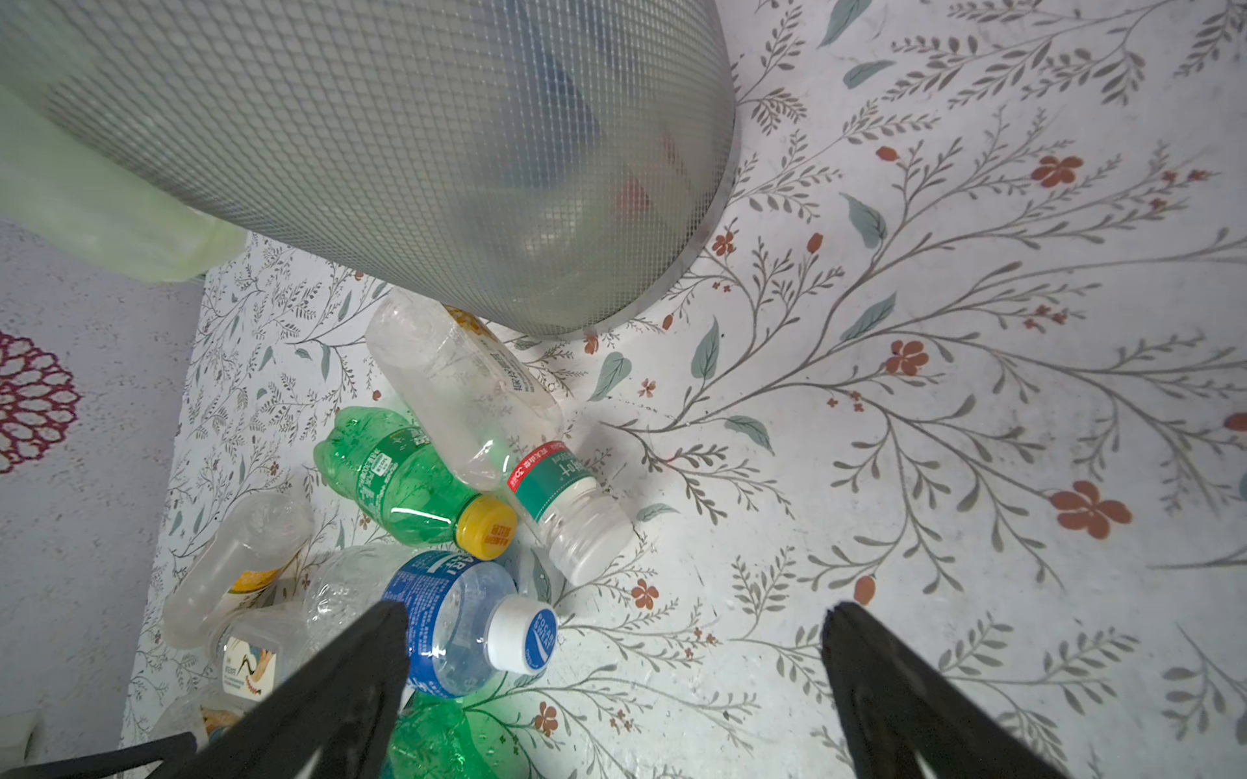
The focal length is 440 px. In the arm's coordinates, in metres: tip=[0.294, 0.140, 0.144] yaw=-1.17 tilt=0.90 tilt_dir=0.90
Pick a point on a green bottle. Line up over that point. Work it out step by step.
Green bottle: at (378, 461)
Going straight down, the gripper lands at: (762, 568)
Gap right in the picture ~ -0.205 m
Gap up in the picture ~ 0.053 m
Picture right, in the arm's axes = (cos(yaw), sin(yaw)) = (cos(-1.17), sin(-1.17)) = (0.390, -0.921)
Picture up, in the arm's axes = (-sin(yaw), cos(yaw)) = (0.921, 0.390)
Move = gap right * picture right + gap up * picture up = -0.205 * (0.390, -0.921) + 0.053 * (0.921, 0.390) = (-0.031, 0.209) m
Goal = tip + move = (0.294, 0.140) + (-0.031, 0.209) = (0.263, 0.349) m
Distance to move = sqrt((-0.031)**2 + 0.209**2) = 0.211 m
Lined up to begin with (within 0.02 m)? 0.211 >= 0.02, so no
